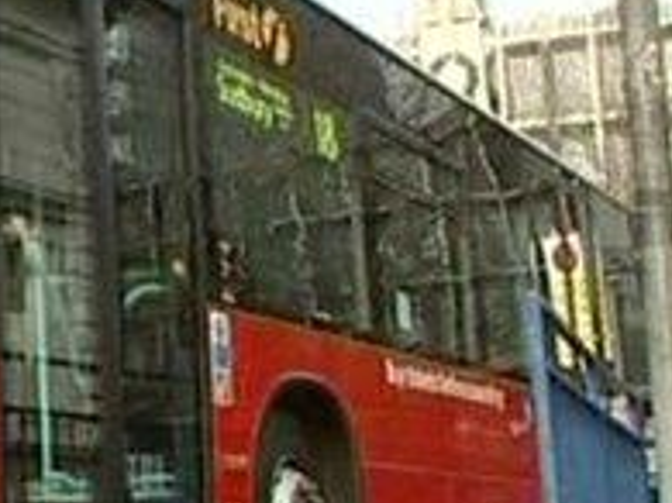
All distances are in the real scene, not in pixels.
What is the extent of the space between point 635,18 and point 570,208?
7994mm

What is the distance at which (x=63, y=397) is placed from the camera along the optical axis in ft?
32.2

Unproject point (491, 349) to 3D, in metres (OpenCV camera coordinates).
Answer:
(1.06, 0.68, 15.47)

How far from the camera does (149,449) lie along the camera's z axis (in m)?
10.4

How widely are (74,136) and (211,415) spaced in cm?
163

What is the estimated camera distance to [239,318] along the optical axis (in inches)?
448

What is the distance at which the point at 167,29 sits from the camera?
11291 mm

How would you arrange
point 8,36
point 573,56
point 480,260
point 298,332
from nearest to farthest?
1. point 8,36
2. point 298,332
3. point 480,260
4. point 573,56

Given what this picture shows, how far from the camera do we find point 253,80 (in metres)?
12.3

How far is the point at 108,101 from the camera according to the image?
1054 cm

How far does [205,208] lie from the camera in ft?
36.9

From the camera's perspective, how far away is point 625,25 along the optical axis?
10.4 meters

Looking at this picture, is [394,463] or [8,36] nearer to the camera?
[8,36]

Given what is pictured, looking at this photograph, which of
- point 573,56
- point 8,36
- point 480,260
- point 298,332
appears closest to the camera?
point 8,36

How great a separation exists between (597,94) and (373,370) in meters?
47.2

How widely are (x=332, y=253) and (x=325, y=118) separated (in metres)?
0.84

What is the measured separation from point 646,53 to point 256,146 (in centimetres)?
250

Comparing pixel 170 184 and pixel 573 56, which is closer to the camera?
pixel 170 184

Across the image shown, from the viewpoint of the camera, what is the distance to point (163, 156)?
1097 centimetres

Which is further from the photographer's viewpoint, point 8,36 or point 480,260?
point 480,260

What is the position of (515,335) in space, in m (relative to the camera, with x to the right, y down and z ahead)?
(1.27, 0.61, 16.16)

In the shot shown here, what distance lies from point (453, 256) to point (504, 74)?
51.4 metres

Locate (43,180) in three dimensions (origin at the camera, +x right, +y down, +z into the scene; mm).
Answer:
(-1305, -317, 9857)
